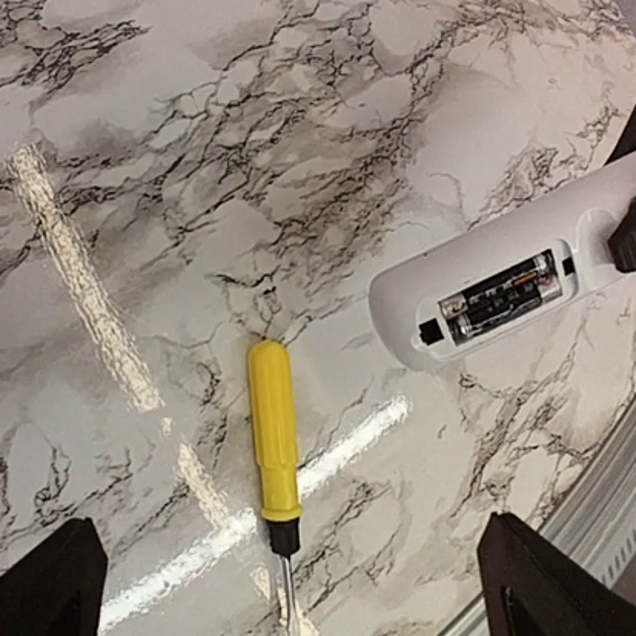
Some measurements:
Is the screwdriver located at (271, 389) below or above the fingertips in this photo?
above
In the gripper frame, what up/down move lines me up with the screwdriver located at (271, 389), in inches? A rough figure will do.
2 inches down
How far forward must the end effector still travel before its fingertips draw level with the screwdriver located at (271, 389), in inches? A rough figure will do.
5 inches
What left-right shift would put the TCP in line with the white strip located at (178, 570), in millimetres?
51 millimetres left
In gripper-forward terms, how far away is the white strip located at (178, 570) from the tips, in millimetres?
74 millimetres
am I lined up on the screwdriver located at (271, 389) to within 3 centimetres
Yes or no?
no
